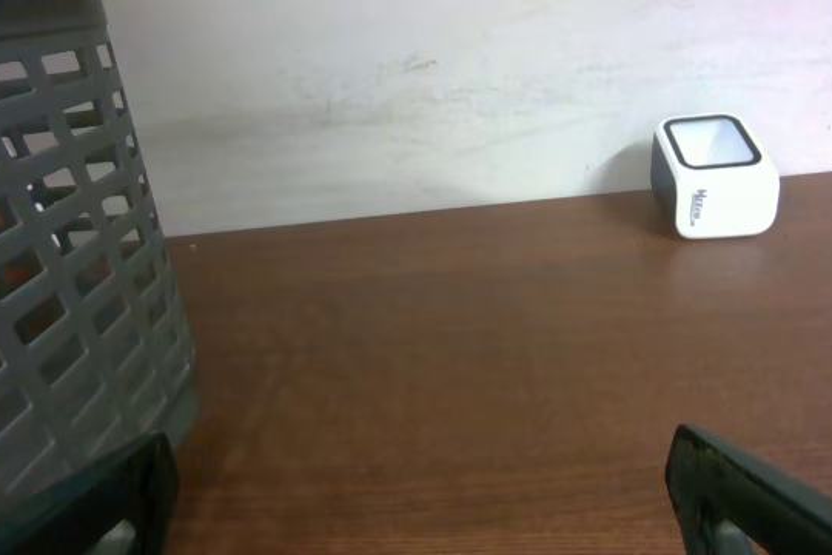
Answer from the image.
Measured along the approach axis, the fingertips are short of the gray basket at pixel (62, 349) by 134 millimeters.
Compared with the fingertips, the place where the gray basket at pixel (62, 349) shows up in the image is higher.
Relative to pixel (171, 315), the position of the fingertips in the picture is lower.
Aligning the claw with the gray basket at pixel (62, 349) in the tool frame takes 179 millimeters to the left and 67 millimeters down.
